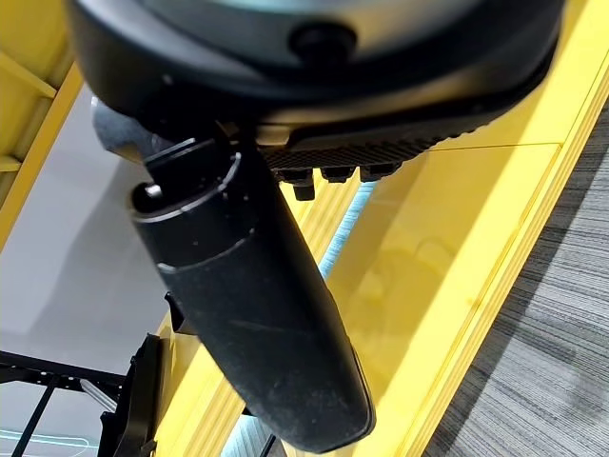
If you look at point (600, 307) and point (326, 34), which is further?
point (600, 307)

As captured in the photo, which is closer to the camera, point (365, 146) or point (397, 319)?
point (365, 146)

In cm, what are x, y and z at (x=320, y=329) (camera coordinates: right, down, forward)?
(0.4, 2.4, 7.3)

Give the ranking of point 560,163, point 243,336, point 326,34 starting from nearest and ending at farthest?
point 326,34 < point 243,336 < point 560,163

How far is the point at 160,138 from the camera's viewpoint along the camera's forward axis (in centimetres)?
6.0

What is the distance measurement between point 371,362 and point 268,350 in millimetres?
551

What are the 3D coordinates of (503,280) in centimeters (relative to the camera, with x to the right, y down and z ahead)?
(31.7, 6.9, 45.6)

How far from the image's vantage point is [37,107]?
1.638 ft

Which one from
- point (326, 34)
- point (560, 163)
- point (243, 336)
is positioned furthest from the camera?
point (560, 163)

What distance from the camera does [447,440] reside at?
0.619 metres

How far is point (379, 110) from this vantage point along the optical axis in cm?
5.7

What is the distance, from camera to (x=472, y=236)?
19.38 inches

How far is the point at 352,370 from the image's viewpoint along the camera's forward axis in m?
0.083

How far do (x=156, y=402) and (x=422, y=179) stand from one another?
654 millimetres

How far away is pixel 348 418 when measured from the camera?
0.085 meters

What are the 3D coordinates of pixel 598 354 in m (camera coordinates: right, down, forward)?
(0.502, 0.201, 0.481)

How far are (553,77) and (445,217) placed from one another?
31.1 cm

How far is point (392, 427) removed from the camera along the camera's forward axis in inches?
19.21

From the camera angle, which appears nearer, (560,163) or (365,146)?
(365,146)

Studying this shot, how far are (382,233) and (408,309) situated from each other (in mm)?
180

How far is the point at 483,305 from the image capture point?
452 millimetres

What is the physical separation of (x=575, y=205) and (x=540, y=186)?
0.738ft

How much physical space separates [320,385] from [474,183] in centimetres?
55.8
